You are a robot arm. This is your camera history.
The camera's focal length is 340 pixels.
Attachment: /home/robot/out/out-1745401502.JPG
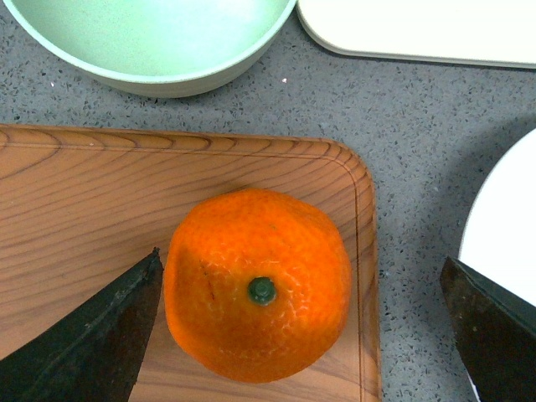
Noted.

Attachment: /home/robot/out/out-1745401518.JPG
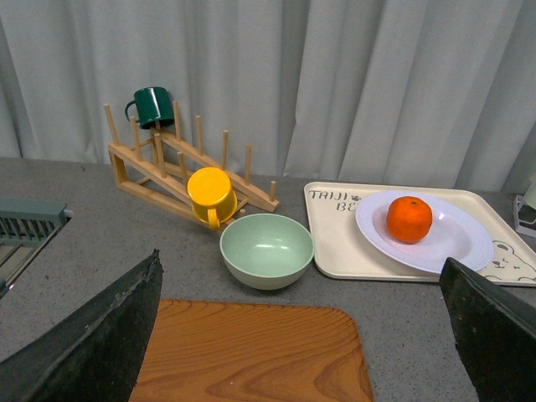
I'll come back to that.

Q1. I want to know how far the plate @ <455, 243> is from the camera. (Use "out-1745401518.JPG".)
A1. 59.3 centimetres

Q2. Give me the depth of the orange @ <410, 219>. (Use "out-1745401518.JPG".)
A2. 53.8 centimetres

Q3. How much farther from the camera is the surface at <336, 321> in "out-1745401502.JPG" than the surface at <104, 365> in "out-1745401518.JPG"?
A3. 3.9 centimetres

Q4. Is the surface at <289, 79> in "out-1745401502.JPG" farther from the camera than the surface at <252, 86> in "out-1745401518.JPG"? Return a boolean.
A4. false

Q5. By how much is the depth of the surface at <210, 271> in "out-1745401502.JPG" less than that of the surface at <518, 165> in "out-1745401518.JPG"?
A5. 63.8 centimetres

